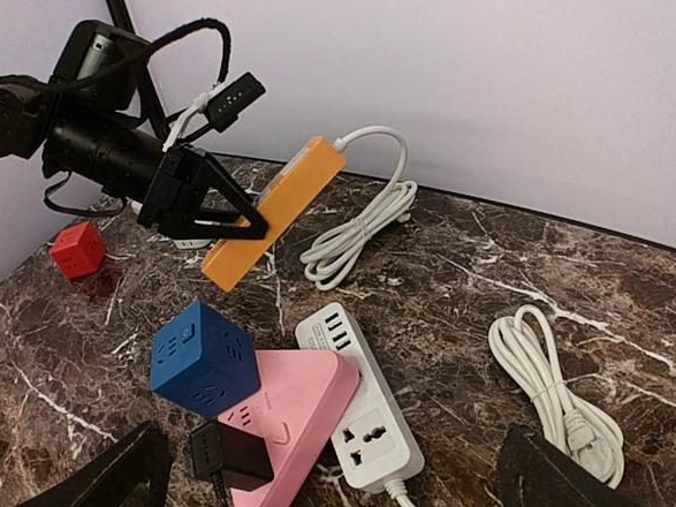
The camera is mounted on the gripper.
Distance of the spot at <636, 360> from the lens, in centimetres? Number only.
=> 27.5
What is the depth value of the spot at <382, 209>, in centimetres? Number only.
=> 45.0
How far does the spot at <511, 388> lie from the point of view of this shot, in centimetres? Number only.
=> 29.0
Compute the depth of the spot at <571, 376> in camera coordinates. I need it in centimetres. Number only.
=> 28.3
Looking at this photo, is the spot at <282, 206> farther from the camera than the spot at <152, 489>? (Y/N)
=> Y
